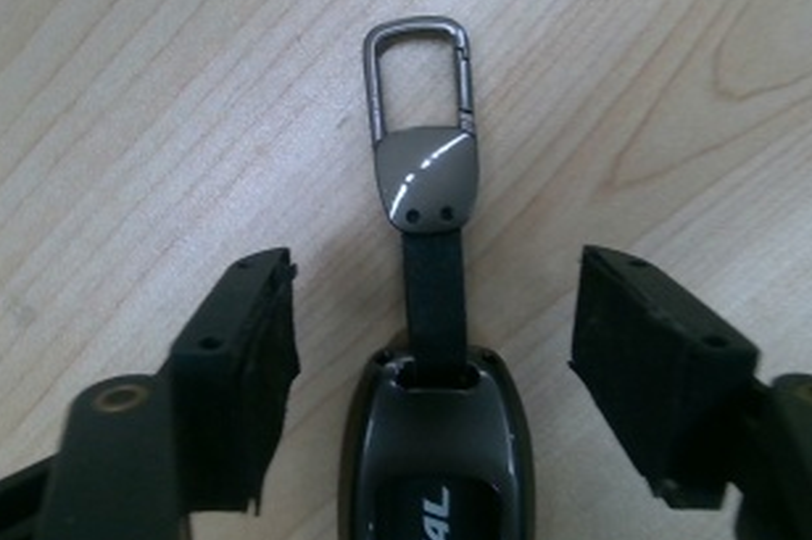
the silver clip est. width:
0.020 m
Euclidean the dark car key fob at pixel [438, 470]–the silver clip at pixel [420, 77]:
0.081 m
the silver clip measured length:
0.043 m
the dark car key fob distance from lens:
0.116 m
